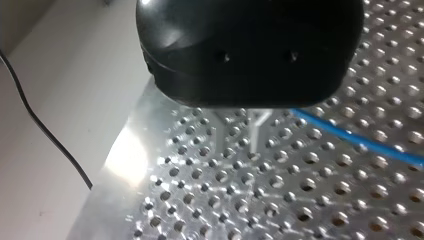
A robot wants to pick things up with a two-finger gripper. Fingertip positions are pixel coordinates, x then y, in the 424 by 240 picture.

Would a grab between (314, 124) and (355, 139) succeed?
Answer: No

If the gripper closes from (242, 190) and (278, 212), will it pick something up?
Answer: No

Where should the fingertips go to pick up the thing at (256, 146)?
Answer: [[244, 136], [276, 150]]

